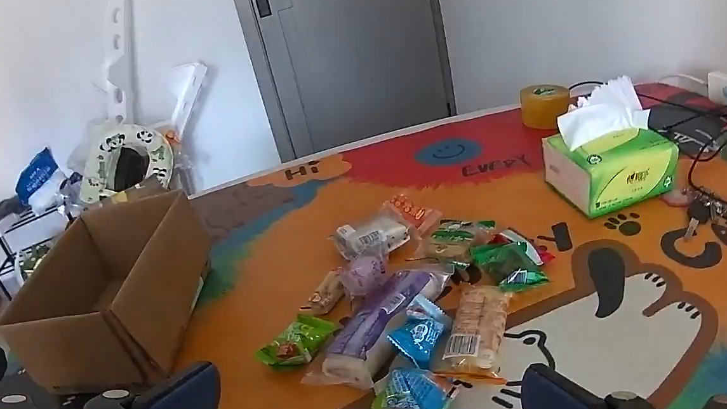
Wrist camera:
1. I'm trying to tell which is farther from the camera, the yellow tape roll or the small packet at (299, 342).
It would be the yellow tape roll.
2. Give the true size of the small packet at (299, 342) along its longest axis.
I'd guess 5.8 centimeters.
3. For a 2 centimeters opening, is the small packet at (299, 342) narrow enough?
No
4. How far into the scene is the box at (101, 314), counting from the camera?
I'd say 32.1 centimeters.
